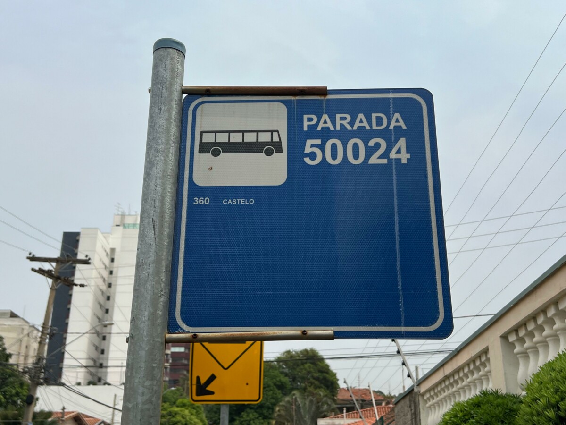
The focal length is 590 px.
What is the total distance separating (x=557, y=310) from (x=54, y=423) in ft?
98.3

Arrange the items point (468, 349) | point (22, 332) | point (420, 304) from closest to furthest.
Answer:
point (420, 304)
point (468, 349)
point (22, 332)

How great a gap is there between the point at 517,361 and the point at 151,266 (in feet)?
14.5

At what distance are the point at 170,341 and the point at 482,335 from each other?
4807 millimetres

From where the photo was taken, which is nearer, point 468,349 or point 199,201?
point 199,201

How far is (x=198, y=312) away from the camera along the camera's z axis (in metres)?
2.39

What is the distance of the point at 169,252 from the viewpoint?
7.61ft

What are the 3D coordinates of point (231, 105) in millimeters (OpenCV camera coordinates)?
(-237, -495, 2752)

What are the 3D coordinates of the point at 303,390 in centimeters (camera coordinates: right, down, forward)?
(206, 1788, 5969)

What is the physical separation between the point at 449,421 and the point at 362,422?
2464 cm

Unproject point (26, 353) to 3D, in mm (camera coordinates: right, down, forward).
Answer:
(-31288, 17184, 72562)

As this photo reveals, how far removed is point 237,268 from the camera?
2455 millimetres

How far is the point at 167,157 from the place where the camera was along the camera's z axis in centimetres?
245

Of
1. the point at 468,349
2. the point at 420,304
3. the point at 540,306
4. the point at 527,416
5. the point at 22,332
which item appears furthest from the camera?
the point at 22,332

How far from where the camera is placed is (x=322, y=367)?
205 feet

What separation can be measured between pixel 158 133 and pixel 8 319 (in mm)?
78286

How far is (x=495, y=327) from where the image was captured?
19.2 feet

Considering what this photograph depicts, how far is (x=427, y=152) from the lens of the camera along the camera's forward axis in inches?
103

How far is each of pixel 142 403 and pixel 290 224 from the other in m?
0.95

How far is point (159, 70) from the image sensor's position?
8.42 ft

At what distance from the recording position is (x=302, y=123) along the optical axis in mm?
2703

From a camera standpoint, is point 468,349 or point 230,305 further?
point 468,349
